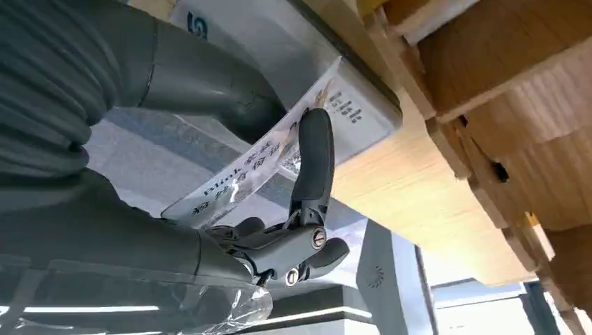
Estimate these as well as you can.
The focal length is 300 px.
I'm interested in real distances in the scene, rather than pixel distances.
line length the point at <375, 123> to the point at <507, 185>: 0.070 m
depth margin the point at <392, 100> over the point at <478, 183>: 0.062 m
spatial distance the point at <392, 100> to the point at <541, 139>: 0.067 m
